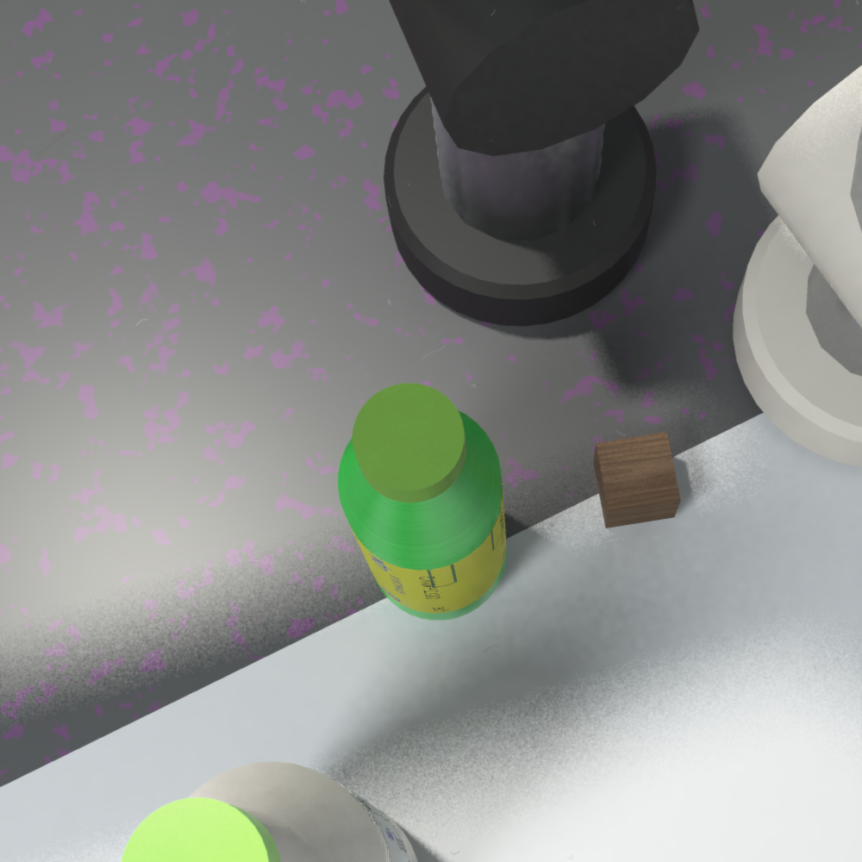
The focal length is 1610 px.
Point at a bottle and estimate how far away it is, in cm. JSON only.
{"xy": [425, 502], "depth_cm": 44.1}
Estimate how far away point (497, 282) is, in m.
0.560
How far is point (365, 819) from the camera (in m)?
0.407
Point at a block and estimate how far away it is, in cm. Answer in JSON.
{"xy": [636, 479], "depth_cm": 54.7}
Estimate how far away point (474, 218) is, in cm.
55.8
